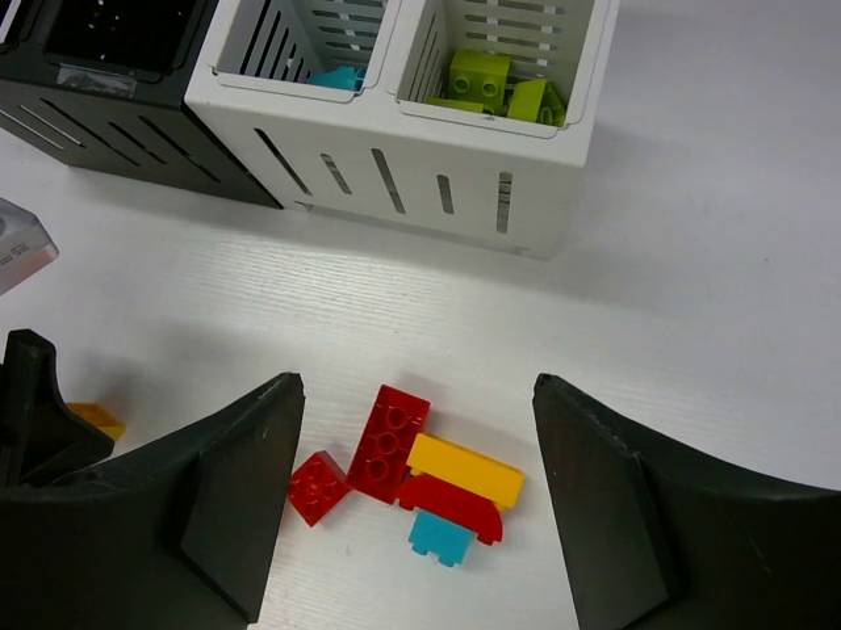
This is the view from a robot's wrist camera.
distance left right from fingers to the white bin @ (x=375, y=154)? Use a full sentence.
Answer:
The lateral move that lines the hand up with the white bin @ (x=375, y=154) is 2.1 centimetres left.
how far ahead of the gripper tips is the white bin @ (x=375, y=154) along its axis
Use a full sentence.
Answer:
Along where the gripper points, the separation between its tips and the white bin @ (x=375, y=154) is 13.8 centimetres.
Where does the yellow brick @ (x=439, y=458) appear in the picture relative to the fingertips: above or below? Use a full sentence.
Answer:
In the picture, the yellow brick @ (x=439, y=458) is below the fingertips.
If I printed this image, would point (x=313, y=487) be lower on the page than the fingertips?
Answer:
Yep.
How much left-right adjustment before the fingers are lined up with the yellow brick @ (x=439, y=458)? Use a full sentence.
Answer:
Laterally, the yellow brick @ (x=439, y=458) lies away from the gripper tips by 1.3 centimetres right.
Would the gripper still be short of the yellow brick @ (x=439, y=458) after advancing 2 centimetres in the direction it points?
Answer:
yep
